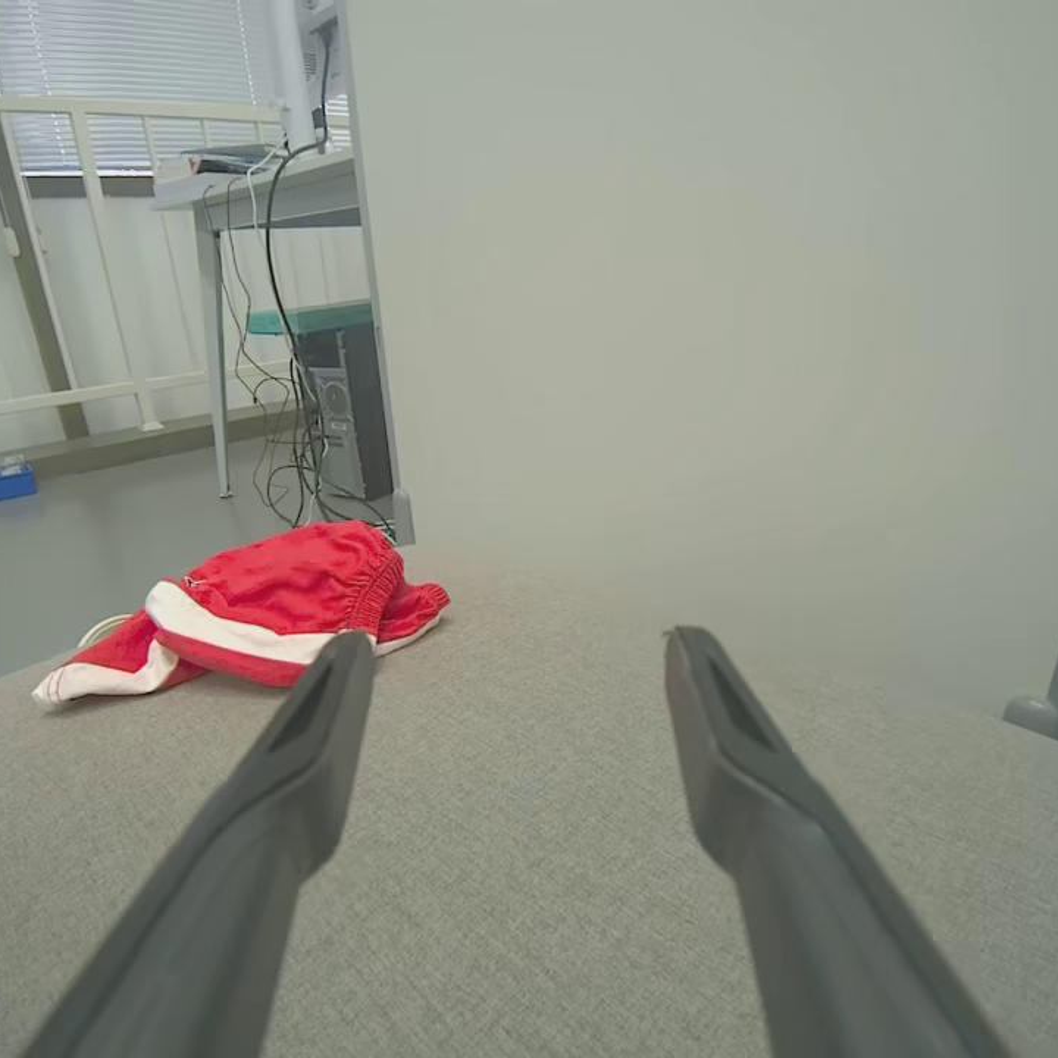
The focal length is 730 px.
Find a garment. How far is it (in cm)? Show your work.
Location: (246, 619)
Endpoints: (35, 689), (403, 571)
Span in the image = sqrt((403 - 35)^2 + (689 - 571)^2) = 386 px
Actual span: about 21.8 cm
Distance = focal length * actual span / span in the image = 730 * 21.8 / 386 = 41.2 cm
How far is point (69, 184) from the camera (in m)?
2.25
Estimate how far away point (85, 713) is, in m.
0.41
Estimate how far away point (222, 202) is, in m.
1.53
